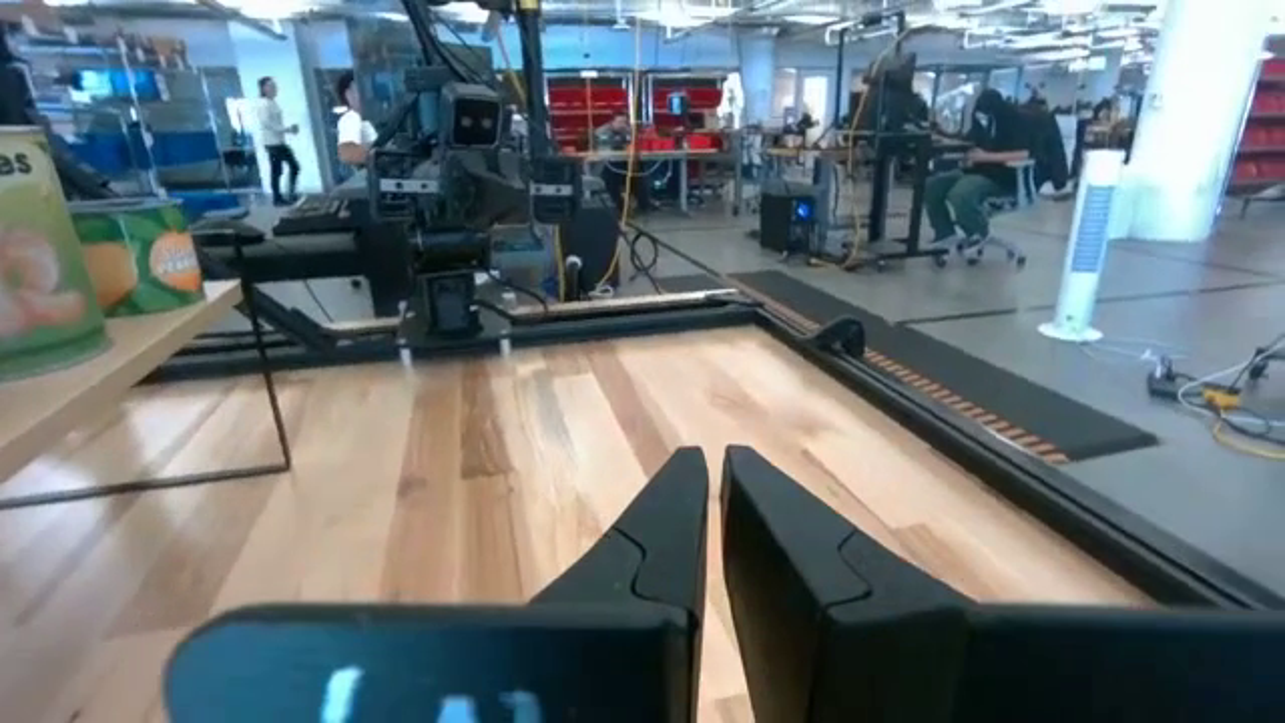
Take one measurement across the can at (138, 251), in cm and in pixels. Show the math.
Real size ≈ 6.3 cm
Opposite edges: (124, 199), (155, 312)
Size in pixels = √((155 - 124)² + (312 - 199)²) = 117 px
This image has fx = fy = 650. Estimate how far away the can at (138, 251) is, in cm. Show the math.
Distance from the camera = focal length × real size / size in pixels = 650 × 6.3 / 117 = 35.0 cm
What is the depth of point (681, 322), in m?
0.818
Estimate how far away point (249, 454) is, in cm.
52.3
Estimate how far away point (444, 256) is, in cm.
70.7
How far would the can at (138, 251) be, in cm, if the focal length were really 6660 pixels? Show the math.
Distance from the camera = focal length × real size / size in pixels = 6660 × 6.3 / 117 = 358.6 cm
